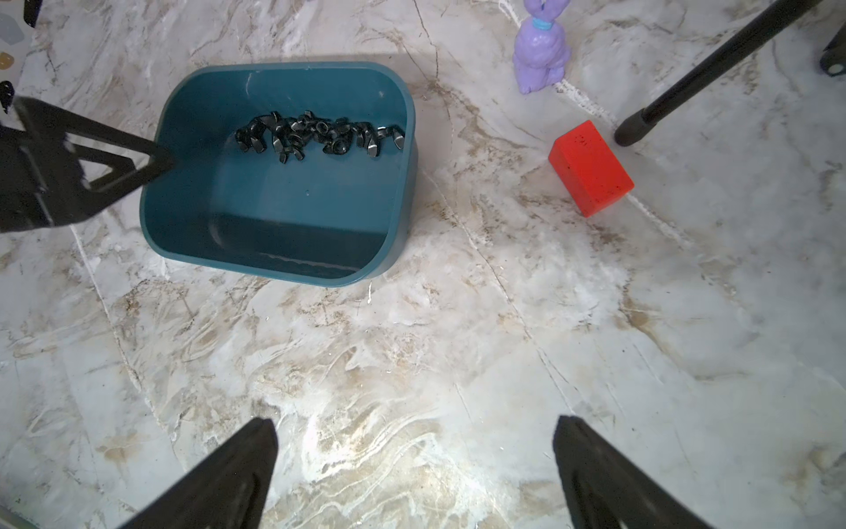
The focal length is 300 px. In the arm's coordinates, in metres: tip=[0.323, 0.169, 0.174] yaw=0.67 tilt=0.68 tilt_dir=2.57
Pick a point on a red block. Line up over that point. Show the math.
Red block: at (590, 167)
Spot straight below the gripper: (466, 364)
Offset right in the image ~ 0.094 m
Offset up in the image ~ 0.135 m
Image right, in the arm's axes = (cos(yaw), sin(yaw)) = (cos(0.67), sin(0.67)) = (0.784, 0.621)
Image up, in the arm's axes = (-sin(yaw), cos(yaw)) = (-0.621, 0.784)
Move = offset right * image right + offset up * image up = 0.094 * (0.784, 0.621) + 0.135 * (-0.621, 0.784) = (-0.010, 0.164) m
New position = tip + move = (0.323, 0.169) + (-0.010, 0.164) = (0.313, 0.333) m
Length of the move = sqrt((-0.010)**2 + 0.164**2) = 0.164 m
Lined up to begin with (within 0.02 m)? 0.164 >= 0.02, so no
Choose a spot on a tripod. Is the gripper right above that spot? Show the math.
Tripod: at (687, 78)
Spot straight below the gripper: (466, 364)
Offset right in the image ~ 0.143 m
Offset up in the image ~ 0.170 m
Image right, in the arm's axes = (cos(yaw), sin(yaw)) = (cos(0.67), sin(0.67)) = (0.784, 0.621)
Image up, in the arm's axes = (-sin(yaw), cos(yaw)) = (-0.621, 0.784)
Move = offset right * image right + offset up * image up = 0.143 * (0.784, 0.621) + 0.170 * (-0.621, 0.784) = (0.007, 0.222) m
New position = tip + move = (0.323, 0.169) + (0.007, 0.222) = (0.330, 0.391) m
Length of the move = sqrt(0.007**2 + 0.222**2) = 0.222 m
Lined up (within 0.02 m)? 0.222 >= 0.02, so no
